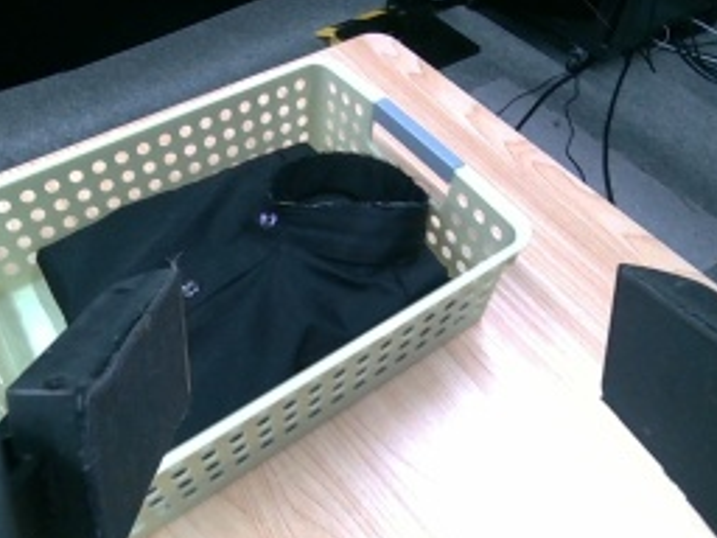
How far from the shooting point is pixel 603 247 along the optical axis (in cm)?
44.1

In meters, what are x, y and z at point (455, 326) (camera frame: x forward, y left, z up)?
(0.371, -0.058, -0.035)

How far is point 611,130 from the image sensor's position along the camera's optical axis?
1556mm

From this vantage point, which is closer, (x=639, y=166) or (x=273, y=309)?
(x=273, y=309)

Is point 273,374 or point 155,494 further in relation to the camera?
point 273,374

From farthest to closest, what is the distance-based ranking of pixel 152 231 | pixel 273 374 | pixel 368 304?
pixel 152 231, pixel 368 304, pixel 273 374

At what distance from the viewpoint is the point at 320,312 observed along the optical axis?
1.071 ft

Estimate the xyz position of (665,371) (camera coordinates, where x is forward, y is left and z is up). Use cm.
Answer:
(8.5, -4.2, -1.4)

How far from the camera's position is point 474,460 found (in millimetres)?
343

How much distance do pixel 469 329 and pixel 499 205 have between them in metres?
0.09

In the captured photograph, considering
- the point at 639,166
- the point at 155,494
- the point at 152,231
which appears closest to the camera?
the point at 155,494

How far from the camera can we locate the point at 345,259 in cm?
33.8

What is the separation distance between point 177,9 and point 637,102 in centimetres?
121.5

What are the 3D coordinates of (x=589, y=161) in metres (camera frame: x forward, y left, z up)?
(1.483, -0.557, 0.261)

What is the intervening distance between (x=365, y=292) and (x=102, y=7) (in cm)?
134.4

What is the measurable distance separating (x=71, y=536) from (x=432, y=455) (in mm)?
297

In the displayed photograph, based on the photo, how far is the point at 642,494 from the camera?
13.24 inches

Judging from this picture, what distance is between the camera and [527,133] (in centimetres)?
153.8

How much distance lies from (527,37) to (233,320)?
5.657ft

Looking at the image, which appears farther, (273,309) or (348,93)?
(348,93)

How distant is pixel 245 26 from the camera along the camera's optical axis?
174.8 cm

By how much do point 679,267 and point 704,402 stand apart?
40.1cm

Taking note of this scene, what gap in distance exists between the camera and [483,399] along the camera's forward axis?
1.201ft
